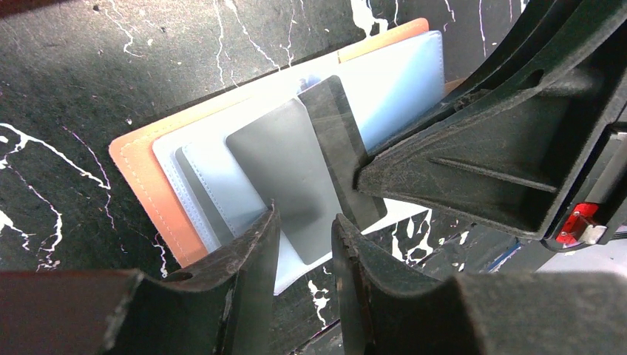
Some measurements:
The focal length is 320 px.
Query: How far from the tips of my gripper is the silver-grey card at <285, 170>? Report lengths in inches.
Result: Around 1.0 in.
